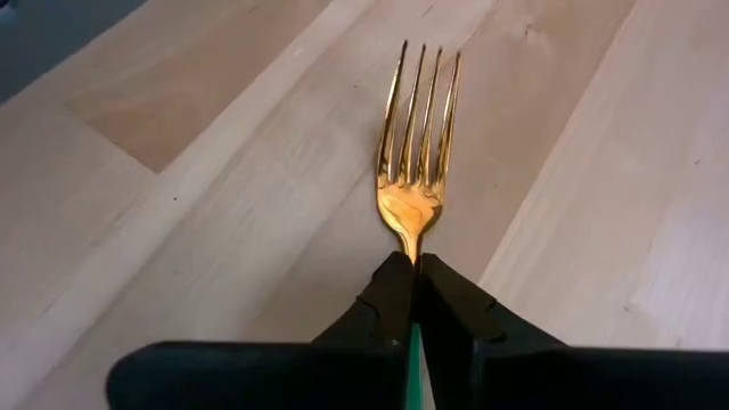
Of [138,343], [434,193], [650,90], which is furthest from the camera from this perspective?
[650,90]

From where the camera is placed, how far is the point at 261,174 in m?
0.099

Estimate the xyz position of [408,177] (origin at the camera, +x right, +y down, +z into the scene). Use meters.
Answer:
(0.012, -0.009, 0.105)

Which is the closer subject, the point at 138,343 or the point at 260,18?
the point at 138,343

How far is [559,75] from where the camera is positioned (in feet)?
0.421

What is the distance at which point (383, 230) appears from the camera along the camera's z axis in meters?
0.102

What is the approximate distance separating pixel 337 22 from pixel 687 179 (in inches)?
5.19

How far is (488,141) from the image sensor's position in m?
0.116

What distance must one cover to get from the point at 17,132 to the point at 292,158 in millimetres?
67

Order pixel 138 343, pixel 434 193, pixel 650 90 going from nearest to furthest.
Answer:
pixel 138 343, pixel 434 193, pixel 650 90

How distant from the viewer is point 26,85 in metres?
0.093

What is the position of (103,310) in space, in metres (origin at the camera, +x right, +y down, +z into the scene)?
(-0.061, 0.023, 0.085)

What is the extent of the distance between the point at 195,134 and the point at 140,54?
2.8 centimetres

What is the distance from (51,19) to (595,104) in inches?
6.60

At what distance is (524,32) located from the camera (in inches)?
5.11

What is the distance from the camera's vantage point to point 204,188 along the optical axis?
96 millimetres

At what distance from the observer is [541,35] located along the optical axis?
131 mm

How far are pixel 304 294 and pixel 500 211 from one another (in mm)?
62

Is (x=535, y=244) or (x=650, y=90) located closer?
(x=535, y=244)

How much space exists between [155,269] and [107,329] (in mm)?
16

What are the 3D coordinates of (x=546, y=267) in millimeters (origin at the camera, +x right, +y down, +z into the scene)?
(53, 17, 109)

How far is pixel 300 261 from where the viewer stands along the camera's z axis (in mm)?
96

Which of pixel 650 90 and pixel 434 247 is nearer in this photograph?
pixel 434 247
